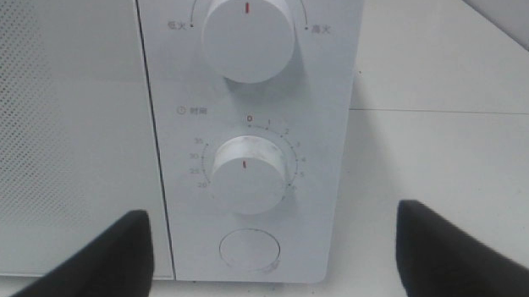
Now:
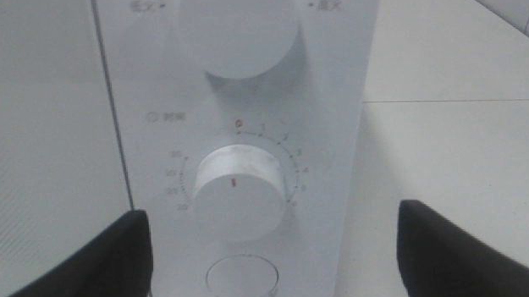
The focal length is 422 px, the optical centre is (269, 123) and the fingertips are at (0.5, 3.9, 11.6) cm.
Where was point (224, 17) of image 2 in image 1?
[238, 37]
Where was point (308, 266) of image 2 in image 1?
[305, 243]
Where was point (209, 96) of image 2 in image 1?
[226, 96]
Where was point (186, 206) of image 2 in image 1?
[206, 184]
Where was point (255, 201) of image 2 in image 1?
[261, 181]
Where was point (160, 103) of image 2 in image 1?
[188, 100]
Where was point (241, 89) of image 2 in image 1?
[252, 91]
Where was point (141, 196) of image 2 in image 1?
[170, 175]
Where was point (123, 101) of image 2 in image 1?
[159, 98]
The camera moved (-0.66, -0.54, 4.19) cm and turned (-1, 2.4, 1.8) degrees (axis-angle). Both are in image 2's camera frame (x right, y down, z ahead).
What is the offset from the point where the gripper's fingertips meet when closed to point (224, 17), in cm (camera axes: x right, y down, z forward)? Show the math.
In image 1: (238, 37)
Lens distortion: small
Without the rotation = (238, 37) rotated by (1, -2.4, -1.8) degrees = (217, 30)
Parallax in y = 30 - 17 = 13 px
Pixels from centre = 30 - 123 = -93 px
Depth = (focal length * move down - pixels from centre * move ahead) / parallax = (422 * (-0.54) - (-93) * 4.19) / 13 = (-227.88 - (-389.67)) / 13 = 161.79 / 13 = 12.4 cm
Right of the camera = (x - centre x) * depth / focal length = (224 - 269) * 12.4 / 422 = -1.3 cm
Down from the camera = (y - centre y) * depth / focal length = (17 - 123) * 12.4 / 422 = -3.1 cm
Offset = (right, down, depth) - fingertips = (-1.3, -3.1, 12.4) - (0.5, 3.9, 11.6) = (-1.8, -7.0, 0.8) cm
Between the fingers? no
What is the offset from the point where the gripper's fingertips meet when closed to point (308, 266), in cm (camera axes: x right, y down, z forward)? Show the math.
In image 1: (305, 243)
Lens distortion: small
Without the rotation = (305, 243) rotated by (1, -2.4, -1.8) degrees = (291, 234)
Parallax in y = 234 - 266 = -32 px
Pixels from centre = 234 - 123 = 111 px
Depth = (focal length * move down - pixels from centre * move ahead) / parallax = (422 * (-0.54) - 111 * 4.19) / (-32) = (-227.88 - 465.09) / (-32) = -692.97 / (-32) = 21.7 cm
Right of the camera = (x - centre x) * depth / focal length = (308 - 269) * 21.7 / 422 = 2.0 cm
Down from the camera = (y - centre y) * depth / focal length = (266 - 123) * 21.7 / 422 = 7.4 cm
Offset = (right, down, depth) - fingertips = (2.0, 7.4, 21.7) - (0.5, 3.9, 11.6) = (1.5, 3.5, 10.1) cm
Between the fingers? no
